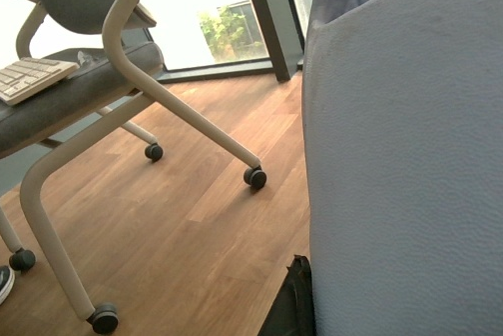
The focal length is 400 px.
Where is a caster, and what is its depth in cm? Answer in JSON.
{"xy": [104, 320], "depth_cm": 77.3}
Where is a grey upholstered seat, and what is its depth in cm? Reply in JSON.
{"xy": [452, 87], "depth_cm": 6.5}
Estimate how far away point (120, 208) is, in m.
1.173
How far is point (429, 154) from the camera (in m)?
0.065
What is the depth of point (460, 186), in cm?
6.3
